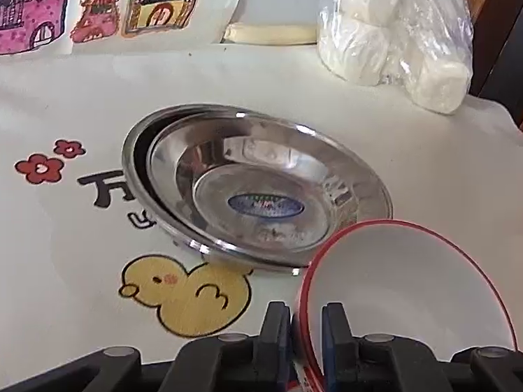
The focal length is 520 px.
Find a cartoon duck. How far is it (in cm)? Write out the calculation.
Pixel: (203, 300)
Edge pixels: (120, 288), (247, 306)
Size in the image = √((247 − 120)² + (306 − 288)²) = 128 px
Physical size ≈ 6.8 cm
Depth = focal length × physical size / size in the image = 520 × 6.8 / 128 = 27.6 cm
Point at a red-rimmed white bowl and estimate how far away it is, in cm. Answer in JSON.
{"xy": [400, 278], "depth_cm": 19.1}
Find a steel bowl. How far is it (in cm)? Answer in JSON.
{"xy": [249, 186], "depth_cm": 35.2}
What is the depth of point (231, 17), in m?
0.55
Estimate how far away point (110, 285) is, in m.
0.25
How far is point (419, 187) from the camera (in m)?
0.46
